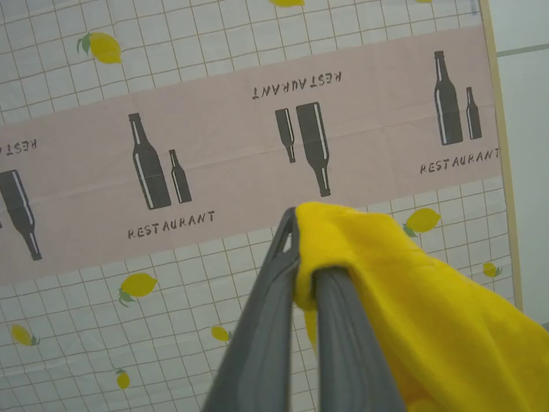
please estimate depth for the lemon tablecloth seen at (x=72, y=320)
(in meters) 0.587m
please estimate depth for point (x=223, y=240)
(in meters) 0.558m
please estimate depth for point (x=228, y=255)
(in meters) 0.563m
